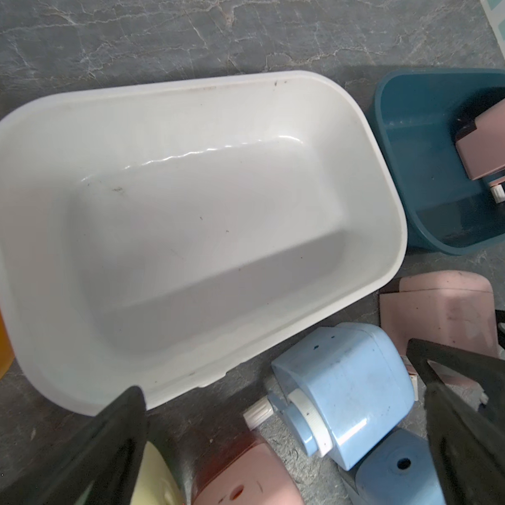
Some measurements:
jaws-to-white storage box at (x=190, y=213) translation: left 7.3 centimetres / up 0.8 centimetres / forward 15.0 centimetres
